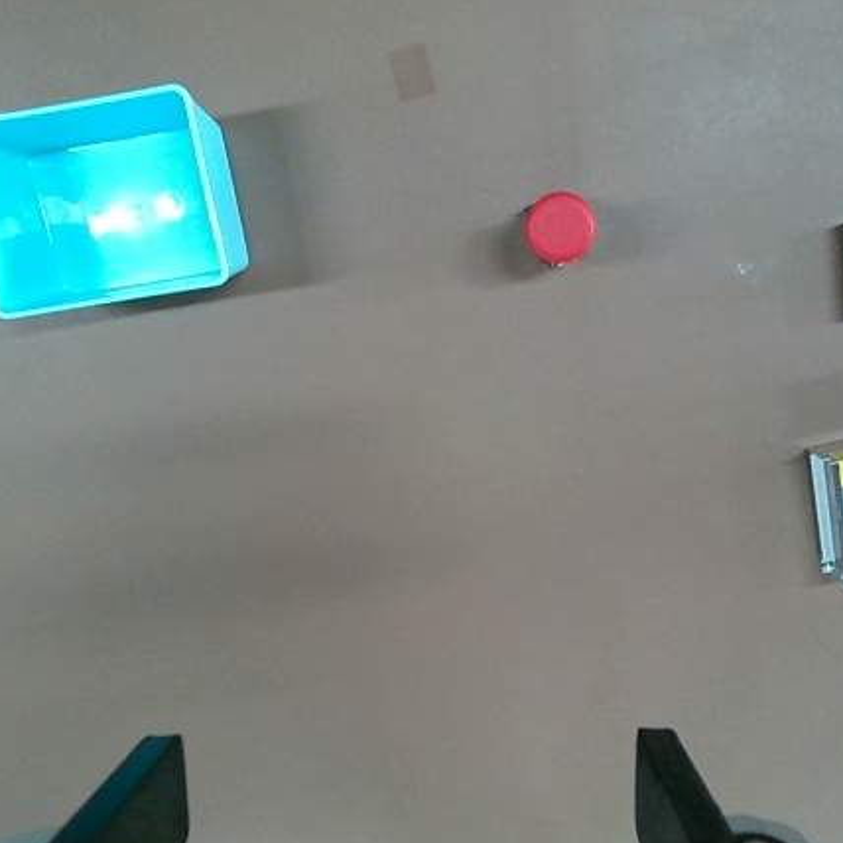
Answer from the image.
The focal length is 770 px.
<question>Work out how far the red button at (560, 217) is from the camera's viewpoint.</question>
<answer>about 17 inches</answer>
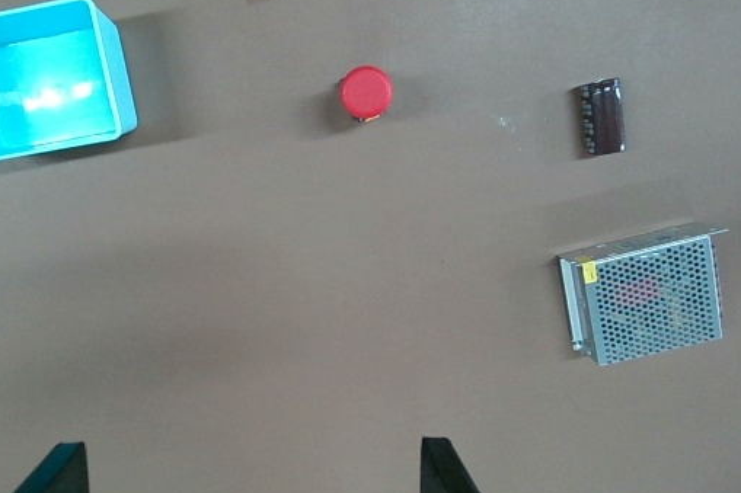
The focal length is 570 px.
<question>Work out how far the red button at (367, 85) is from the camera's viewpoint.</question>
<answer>about 17 inches</answer>
